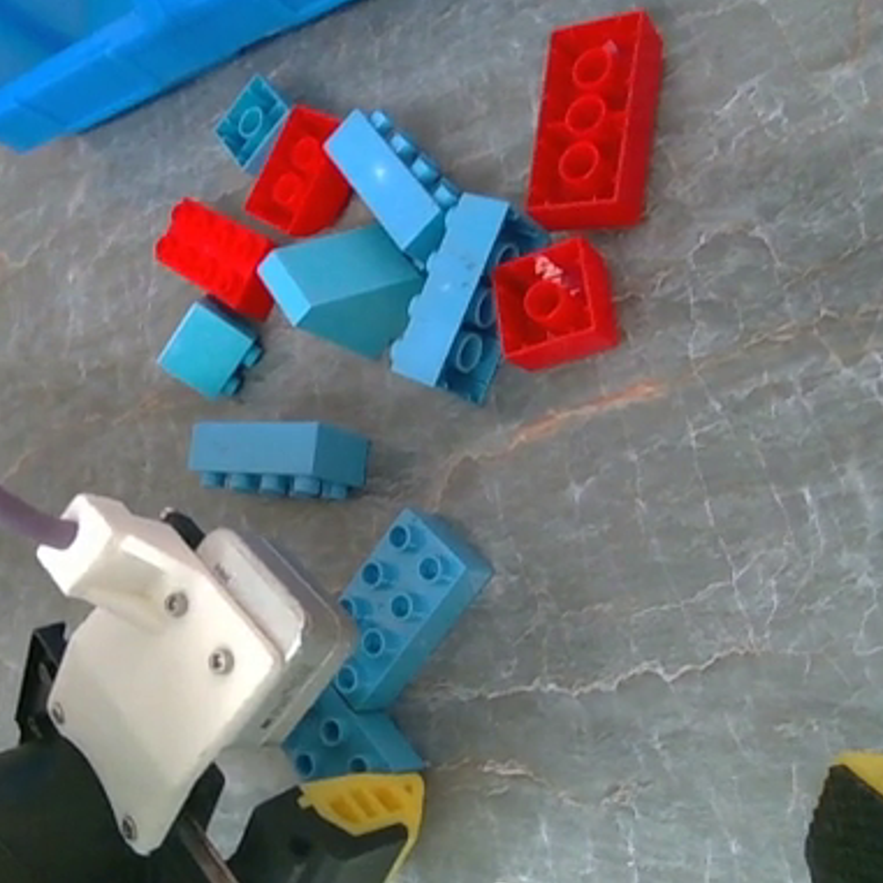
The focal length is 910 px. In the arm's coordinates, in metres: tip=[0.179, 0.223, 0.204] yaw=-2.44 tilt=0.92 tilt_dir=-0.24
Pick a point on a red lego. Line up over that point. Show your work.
Red lego: at (603, 79)
Where the gripper would land: (802, 720)
Error right in the picture ≈ -0.031 m
Error up in the picture ≈ 0.195 m
Picture right, in the arm's axes = (cos(yaw), sin(yaw)) = (cos(-2.44), sin(-2.44)) = (-0.764, -0.645)
Picture up, in the arm's axes = (-sin(yaw), cos(yaw)) = (0.645, -0.764)
Move = error right × picture right + error up × picture up = -0.031 × (-0.764, -0.645) + 0.195 × (0.645, -0.764) = (0.149, -0.129) m
Goal = tip + move = (0.179, 0.223) + (0.149, -0.129) = (0.328, 0.094) m
Distance to move = √(0.149² + (-0.129)²) = 0.197 m
Lined up to begin with (within 0.02 m)? 0.197 ≥ 0.02, so no
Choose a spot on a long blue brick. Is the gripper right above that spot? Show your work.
Long blue brick: at (422, 575)
Where the gripper would land: (802, 720)
Error right in the picture ≈ -0.104 m
Error up in the picture ≈ 0.044 m
Picture right, in the arm's axes = (cos(yaw), sin(yaw)) = (cos(-2.44), sin(-2.44)) = (-0.764, -0.645)
Picture up, in the arm's axes = (-sin(yaw), cos(yaw)) = (0.645, -0.764)
Move = error right × picture right + error up × picture up = -0.104 × (-0.764, -0.645) + 0.044 × (0.645, -0.764) = (0.108, 0.033) m
Goal = tip + move = (0.179, 0.223) + (0.108, 0.033) = (0.287, 0.256) m
Distance to move = √(0.108² + 0.033²) = 0.113 m
Lined up (within 0.02 m)? 0.113 ≥ 0.02, so no
